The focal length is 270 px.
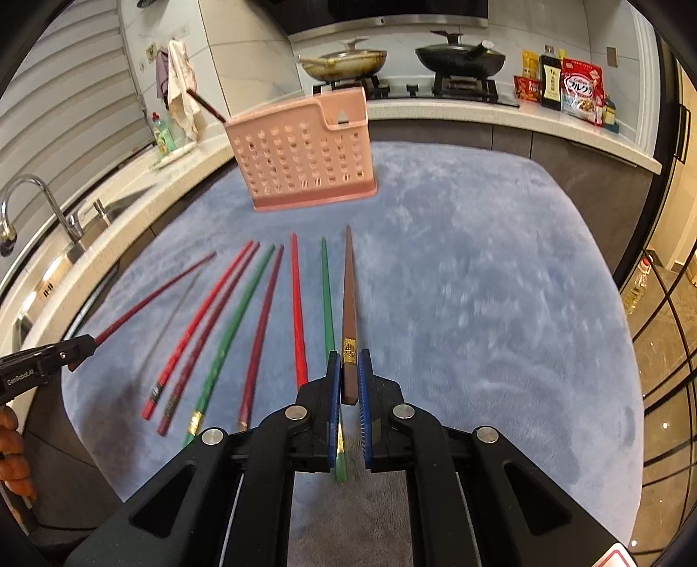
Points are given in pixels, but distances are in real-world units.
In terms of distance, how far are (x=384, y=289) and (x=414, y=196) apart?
0.171m

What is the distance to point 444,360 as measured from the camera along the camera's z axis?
0.185 m

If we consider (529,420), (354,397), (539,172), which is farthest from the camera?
(539,172)

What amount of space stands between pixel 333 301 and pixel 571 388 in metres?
0.216

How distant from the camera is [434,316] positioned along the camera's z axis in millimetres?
211

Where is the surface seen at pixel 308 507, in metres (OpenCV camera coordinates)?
(-0.026, 0.134, 0.130)

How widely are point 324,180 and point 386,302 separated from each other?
200 millimetres

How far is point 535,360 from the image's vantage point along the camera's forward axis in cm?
16.7

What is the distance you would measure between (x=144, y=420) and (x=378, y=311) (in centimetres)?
24.4

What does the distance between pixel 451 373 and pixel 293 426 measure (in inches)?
5.45

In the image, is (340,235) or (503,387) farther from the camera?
(340,235)

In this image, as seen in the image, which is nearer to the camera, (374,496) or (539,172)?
(374,496)

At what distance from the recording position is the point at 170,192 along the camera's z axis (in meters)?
0.462

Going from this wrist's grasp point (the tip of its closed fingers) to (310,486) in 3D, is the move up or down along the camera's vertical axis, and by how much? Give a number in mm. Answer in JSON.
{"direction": "down", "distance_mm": 87}

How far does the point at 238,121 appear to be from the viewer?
0.880 feet

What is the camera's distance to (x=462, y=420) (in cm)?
15.3

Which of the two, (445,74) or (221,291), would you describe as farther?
(445,74)

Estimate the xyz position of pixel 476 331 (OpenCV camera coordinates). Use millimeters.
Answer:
(99, 30, 194)

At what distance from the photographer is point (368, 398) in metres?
0.089

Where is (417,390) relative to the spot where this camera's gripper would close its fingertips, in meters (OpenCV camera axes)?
(0.045, 0.030, 0.045)

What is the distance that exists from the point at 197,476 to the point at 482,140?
0.819m

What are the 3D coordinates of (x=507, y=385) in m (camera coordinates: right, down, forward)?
(0.112, 0.065, 0.161)

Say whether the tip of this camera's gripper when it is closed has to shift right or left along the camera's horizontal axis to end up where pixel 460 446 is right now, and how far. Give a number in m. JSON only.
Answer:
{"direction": "right", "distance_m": 0.033}

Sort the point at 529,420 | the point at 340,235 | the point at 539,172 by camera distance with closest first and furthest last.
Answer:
the point at 529,420 → the point at 340,235 → the point at 539,172

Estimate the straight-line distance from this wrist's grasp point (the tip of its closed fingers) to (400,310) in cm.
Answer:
10.2

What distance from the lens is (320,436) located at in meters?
0.072

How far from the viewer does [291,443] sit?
6.9 cm
